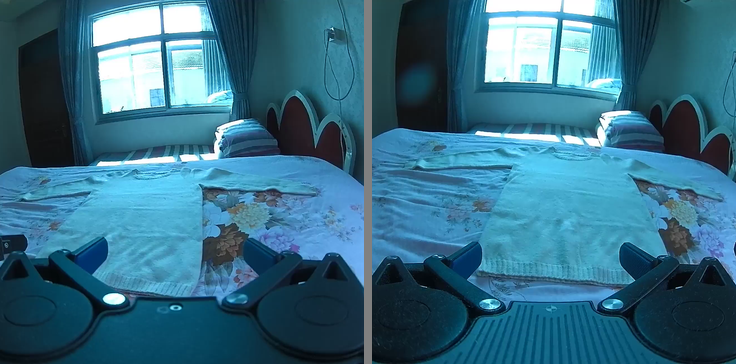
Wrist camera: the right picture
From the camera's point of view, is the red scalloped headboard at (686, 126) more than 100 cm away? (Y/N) Y
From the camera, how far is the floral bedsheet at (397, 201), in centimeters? Approximately 43.7 cm.
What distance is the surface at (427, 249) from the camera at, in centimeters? Roughly 34.0 cm from the viewpoint.
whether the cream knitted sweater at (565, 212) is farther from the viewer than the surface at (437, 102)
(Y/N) N
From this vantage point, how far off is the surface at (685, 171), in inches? The camera is 30.1 in from the surface at (685, 171).
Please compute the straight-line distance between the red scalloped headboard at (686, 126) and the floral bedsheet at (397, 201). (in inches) They're about 74.9 in apart.
